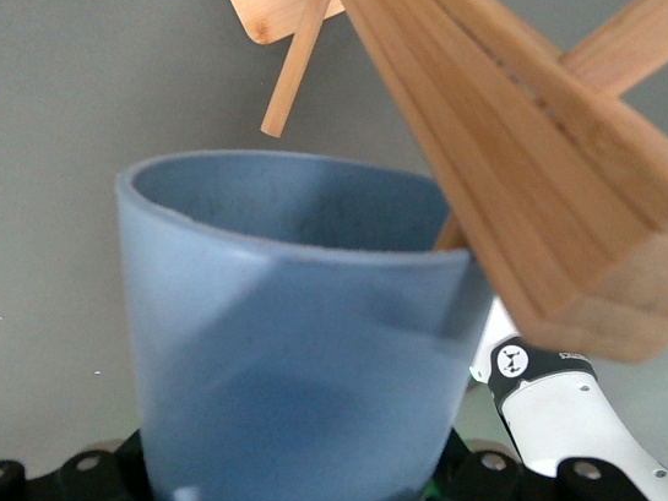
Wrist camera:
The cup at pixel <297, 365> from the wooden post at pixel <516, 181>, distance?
about 4 cm
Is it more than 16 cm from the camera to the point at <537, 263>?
no
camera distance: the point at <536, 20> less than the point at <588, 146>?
no
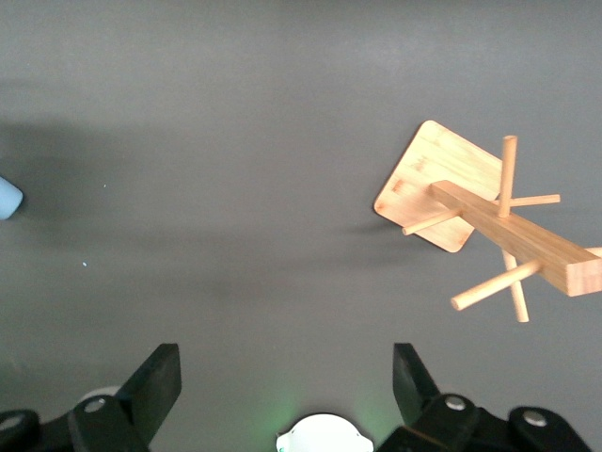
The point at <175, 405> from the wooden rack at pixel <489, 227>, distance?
about 66 cm
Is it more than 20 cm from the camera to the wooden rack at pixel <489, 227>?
yes
